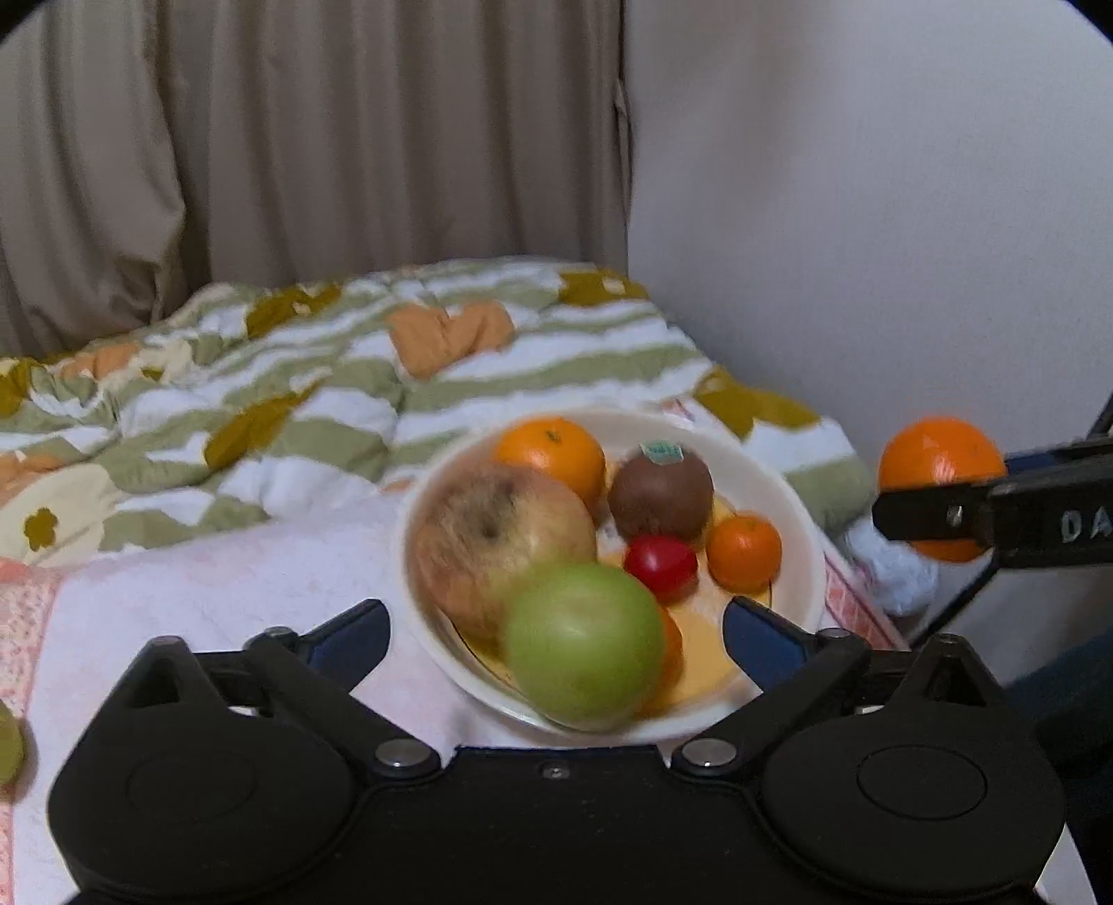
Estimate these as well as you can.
Not the length, the width: how wide is the large green apple at (585, 630)? A rough figure will do.
For the large green apple at (585, 630), the width is 5cm.

Which of these is closer to the viewer: the small red fruit or the large green apple at (585, 630)?
Between the small red fruit and the large green apple at (585, 630), the one closer to the camera is the large green apple.

How far does the orange at (558, 447) lie from the point of view of this shot? A rough figure will do.
The orange at (558, 447) lies at roughly 25cm from the camera.

